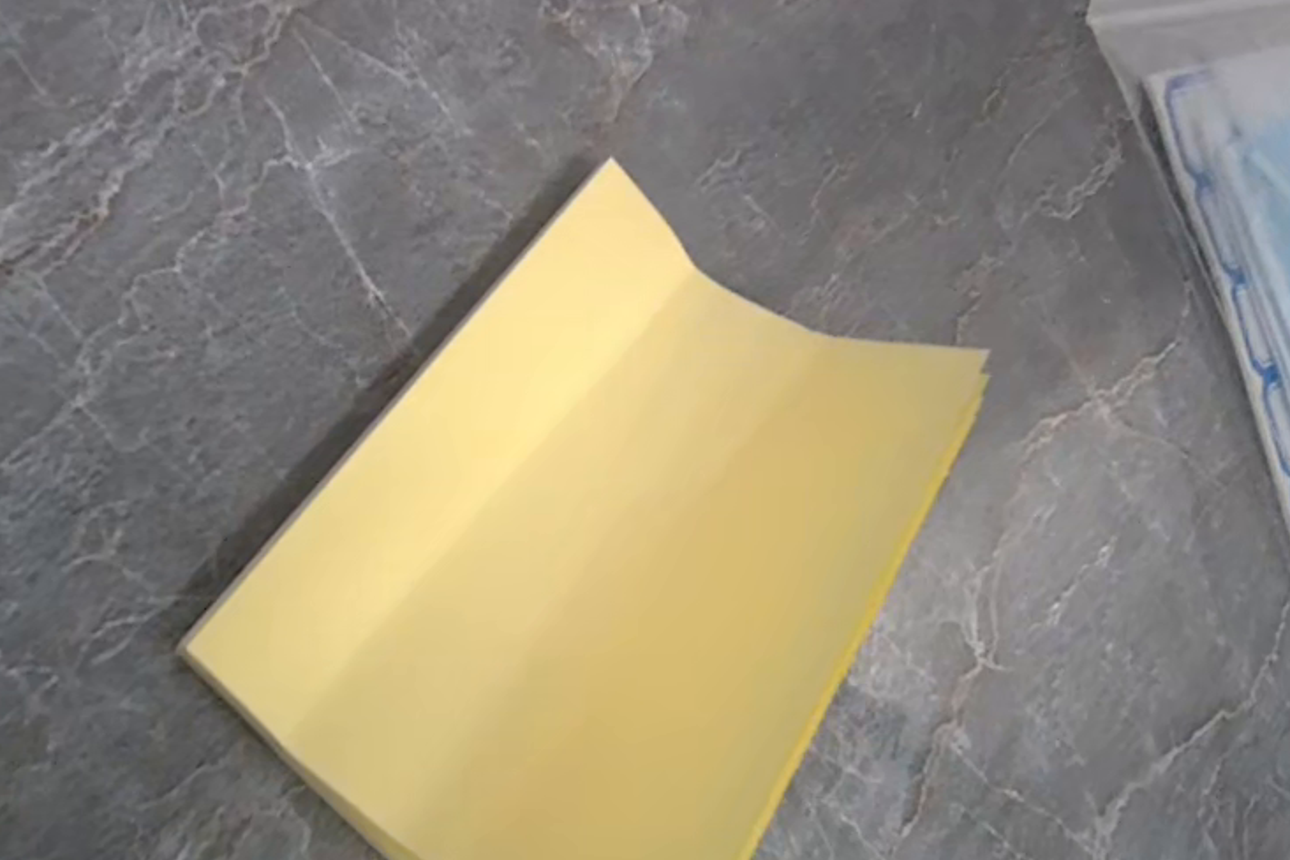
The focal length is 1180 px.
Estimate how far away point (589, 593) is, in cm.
17.4
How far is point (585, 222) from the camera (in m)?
0.196
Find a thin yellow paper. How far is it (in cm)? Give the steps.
Location: (547, 624)
Edges: (341, 464), (821, 714)
Apparent size = sqrt((821 - 341)^2 + (714 - 464)^2) = 541 px
Actual size: about 7.2 cm
Distance = focal length * actual size / apparent size = 1180 * 7.2 / 541 = 15.7 cm
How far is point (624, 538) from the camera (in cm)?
17.9
